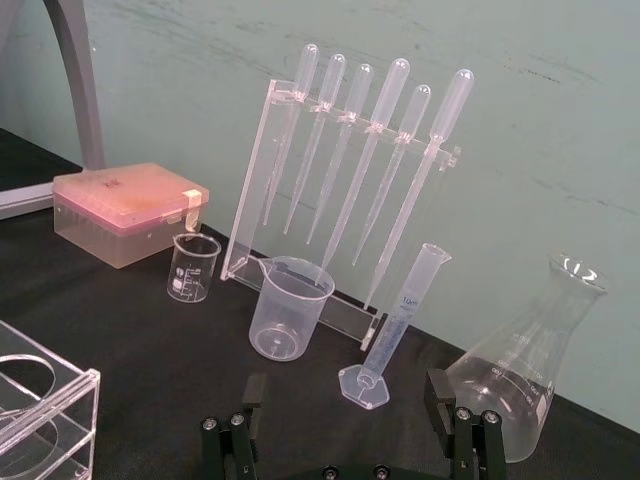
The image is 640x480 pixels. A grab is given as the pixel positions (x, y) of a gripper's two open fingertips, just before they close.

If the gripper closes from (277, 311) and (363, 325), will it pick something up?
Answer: No

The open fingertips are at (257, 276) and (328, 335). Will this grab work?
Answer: Yes

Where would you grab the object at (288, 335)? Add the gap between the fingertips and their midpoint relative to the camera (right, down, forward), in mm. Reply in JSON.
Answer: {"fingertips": [[239, 288], [335, 321]], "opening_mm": 80, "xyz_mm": [-29, 47, 312]}

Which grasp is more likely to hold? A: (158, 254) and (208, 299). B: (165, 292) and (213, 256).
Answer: A

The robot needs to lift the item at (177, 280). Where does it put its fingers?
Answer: [[170, 250], [214, 297]]

